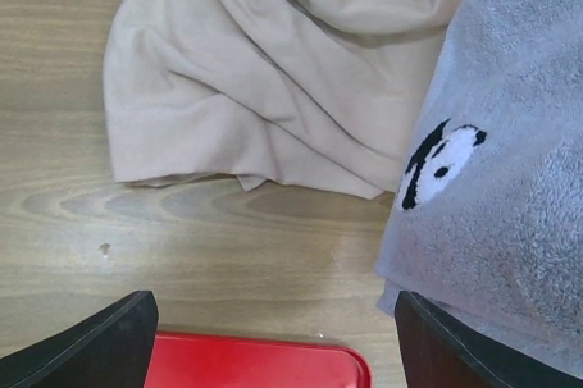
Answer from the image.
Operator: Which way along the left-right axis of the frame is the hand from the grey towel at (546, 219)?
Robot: left
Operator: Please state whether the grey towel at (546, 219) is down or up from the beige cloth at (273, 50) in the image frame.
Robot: down
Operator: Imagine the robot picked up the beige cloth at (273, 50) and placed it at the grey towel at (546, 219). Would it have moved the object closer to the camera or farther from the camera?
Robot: closer
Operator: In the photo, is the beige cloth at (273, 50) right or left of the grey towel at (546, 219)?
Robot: left
